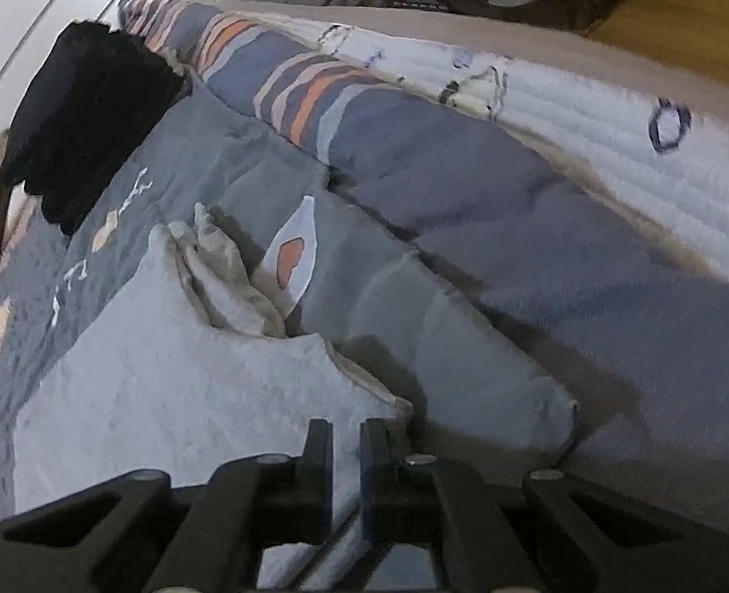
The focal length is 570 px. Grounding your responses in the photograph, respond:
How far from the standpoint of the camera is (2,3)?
53.73 inches

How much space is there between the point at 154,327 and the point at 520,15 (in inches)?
36.70

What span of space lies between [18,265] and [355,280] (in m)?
1.085

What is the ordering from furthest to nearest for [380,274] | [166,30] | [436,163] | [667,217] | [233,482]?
[166,30] → [436,163] → [380,274] → [667,217] → [233,482]

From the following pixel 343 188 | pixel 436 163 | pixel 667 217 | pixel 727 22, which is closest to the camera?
pixel 667 217

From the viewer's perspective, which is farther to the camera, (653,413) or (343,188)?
(343,188)

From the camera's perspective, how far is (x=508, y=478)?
0.444 ft

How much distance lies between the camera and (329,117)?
12.76 inches

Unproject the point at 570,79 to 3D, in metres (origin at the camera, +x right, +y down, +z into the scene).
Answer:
(0.092, -0.096, 0.233)

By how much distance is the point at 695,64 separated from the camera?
731mm

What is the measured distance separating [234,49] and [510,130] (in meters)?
0.427

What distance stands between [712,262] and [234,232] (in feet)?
0.931

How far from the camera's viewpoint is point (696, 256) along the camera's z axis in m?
0.166

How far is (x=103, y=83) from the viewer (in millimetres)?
663

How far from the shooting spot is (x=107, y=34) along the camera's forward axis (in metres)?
0.705

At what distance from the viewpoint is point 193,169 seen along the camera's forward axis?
0.486 m

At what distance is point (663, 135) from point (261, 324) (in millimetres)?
173

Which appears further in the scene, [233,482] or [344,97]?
[344,97]

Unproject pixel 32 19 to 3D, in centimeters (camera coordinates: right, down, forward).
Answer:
(-101.5, -85.5, 142.4)

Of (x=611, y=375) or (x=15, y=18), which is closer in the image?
(x=611, y=375)

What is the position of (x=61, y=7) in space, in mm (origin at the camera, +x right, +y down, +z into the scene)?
(-923, -891, 1446)

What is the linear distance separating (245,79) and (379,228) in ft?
1.077

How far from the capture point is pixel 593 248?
0.168 metres
